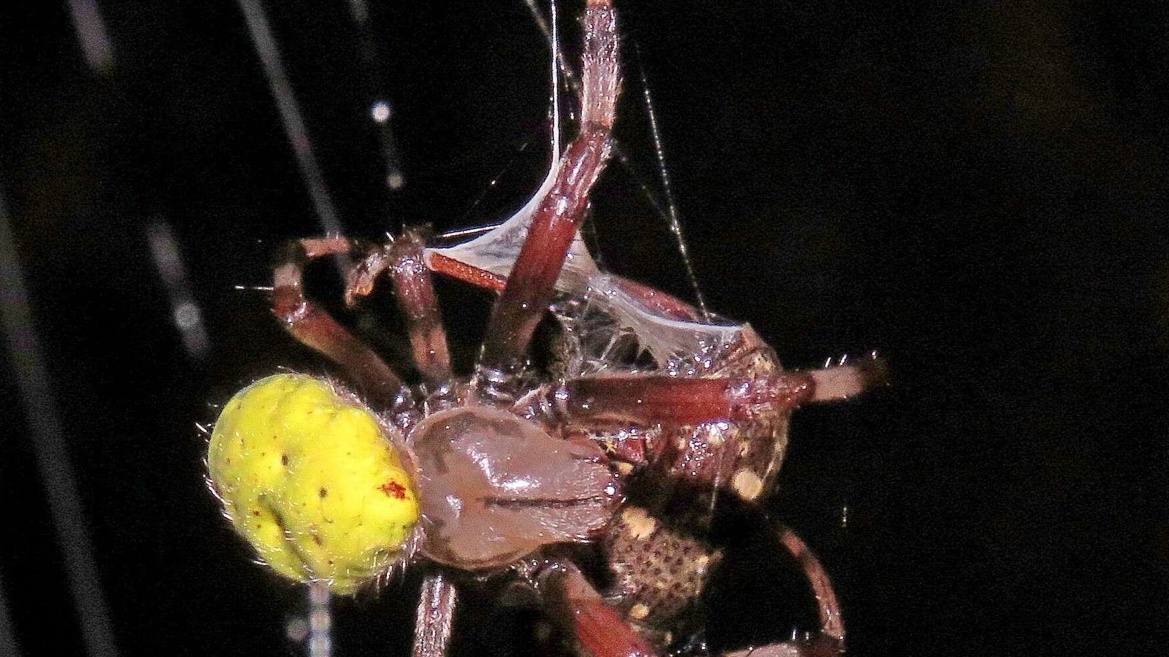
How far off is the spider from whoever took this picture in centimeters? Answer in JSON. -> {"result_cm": 5.0}
